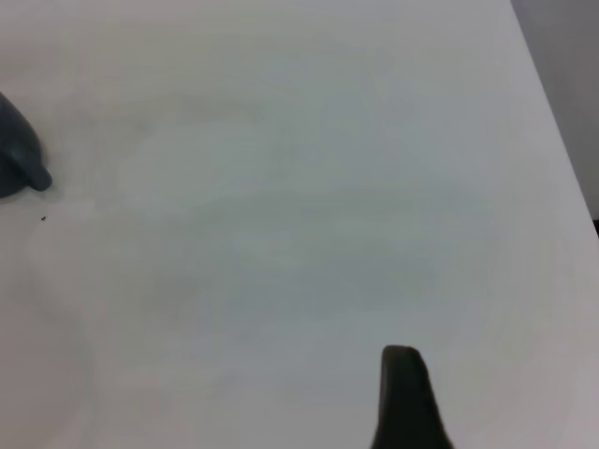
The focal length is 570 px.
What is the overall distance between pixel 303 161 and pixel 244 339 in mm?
191

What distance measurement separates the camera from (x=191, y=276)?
51.1cm

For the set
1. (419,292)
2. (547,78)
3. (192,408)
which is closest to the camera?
(192,408)

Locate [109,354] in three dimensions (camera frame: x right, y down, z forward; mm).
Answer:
(-154, 105, 477)

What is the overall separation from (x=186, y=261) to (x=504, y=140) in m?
0.342

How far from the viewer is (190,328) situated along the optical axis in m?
0.488

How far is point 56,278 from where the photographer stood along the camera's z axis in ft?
1.671

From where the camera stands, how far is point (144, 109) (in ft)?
1.971

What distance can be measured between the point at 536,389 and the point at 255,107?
37.9 cm

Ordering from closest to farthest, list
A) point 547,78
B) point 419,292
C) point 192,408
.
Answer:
point 192,408 → point 419,292 → point 547,78

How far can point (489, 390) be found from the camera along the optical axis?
18.39 inches

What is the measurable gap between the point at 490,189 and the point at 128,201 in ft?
1.150

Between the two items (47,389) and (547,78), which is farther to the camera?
(547,78)

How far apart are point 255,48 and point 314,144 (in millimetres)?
148

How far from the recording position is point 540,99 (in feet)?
2.012

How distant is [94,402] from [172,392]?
0.061 metres

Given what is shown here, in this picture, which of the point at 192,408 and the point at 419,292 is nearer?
the point at 192,408

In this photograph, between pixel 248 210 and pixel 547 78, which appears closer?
pixel 248 210

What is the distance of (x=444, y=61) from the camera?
2.093ft

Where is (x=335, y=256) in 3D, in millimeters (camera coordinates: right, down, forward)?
(38, 25, 522)

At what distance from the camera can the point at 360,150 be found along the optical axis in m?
0.579

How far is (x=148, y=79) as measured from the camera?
621 mm

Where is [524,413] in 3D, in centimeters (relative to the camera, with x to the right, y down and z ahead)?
(18.4, 14.8, 45.9)
